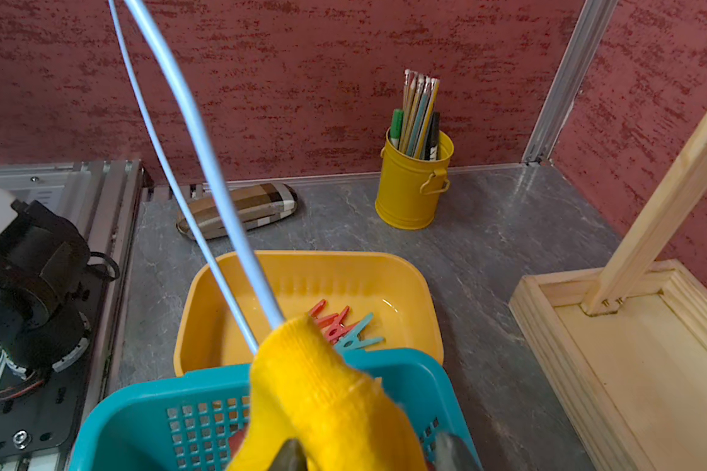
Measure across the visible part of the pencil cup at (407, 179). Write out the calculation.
Physical span ≈ 9.6 cm
Edge pixels: (380, 176), (449, 184)
Span in pixels = √((449 − 380)² + (184 − 176)²) = 69 px
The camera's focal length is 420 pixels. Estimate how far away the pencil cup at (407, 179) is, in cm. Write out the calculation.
Distance = focal length × physical span / span in pixels = 420 × 9.6 / 69 = 58.4 cm
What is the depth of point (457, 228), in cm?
63.8
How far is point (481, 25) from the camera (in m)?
0.67
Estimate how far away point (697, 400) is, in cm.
46.8
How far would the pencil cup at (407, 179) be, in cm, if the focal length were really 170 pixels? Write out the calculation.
Distance = focal length × physical span / span in pixels = 170 × 9.6 / 69 = 23.7 cm
